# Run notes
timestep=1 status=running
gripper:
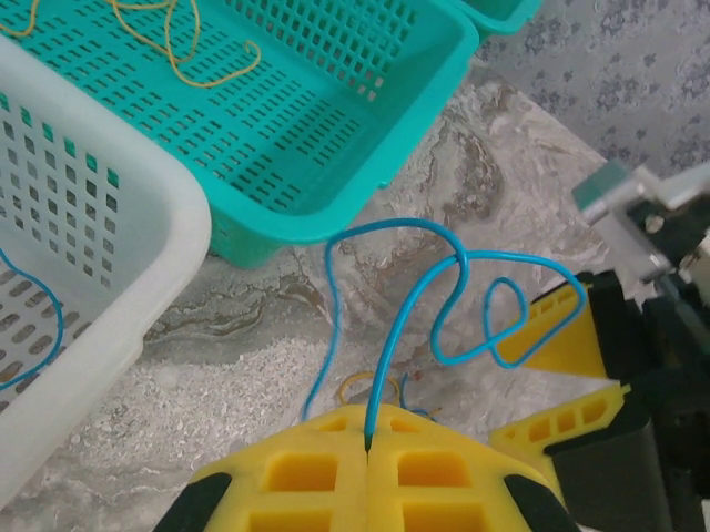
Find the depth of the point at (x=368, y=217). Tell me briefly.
About 332 millimetres from the camera.

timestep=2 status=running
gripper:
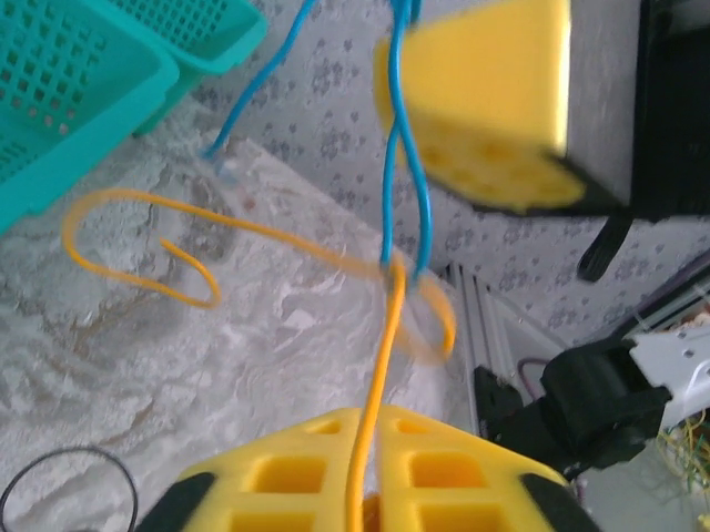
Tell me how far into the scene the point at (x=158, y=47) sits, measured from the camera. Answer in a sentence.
I'd say 301 millimetres.

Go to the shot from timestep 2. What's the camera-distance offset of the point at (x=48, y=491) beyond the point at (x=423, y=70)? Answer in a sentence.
The point at (x=48, y=491) is 104 millimetres farther back.

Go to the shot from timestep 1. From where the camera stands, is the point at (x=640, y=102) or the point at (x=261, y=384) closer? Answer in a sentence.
Pretty sure it's the point at (x=261, y=384).

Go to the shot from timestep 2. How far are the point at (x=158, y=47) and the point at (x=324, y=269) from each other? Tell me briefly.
Roughly 235 millimetres.

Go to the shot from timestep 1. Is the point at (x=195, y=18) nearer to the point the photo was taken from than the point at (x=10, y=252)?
no

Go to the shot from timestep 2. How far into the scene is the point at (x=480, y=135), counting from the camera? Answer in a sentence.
Its depth is about 93 millimetres.

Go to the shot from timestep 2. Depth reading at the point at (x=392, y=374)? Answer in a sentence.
Its depth is about 400 millimetres.

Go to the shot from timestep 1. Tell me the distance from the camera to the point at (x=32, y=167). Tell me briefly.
Roughly 190 millimetres from the viewpoint.

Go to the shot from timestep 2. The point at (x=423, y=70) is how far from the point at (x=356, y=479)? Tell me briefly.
Close to 78 millimetres.

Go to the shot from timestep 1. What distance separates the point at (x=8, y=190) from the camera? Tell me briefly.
Around 201 millimetres.

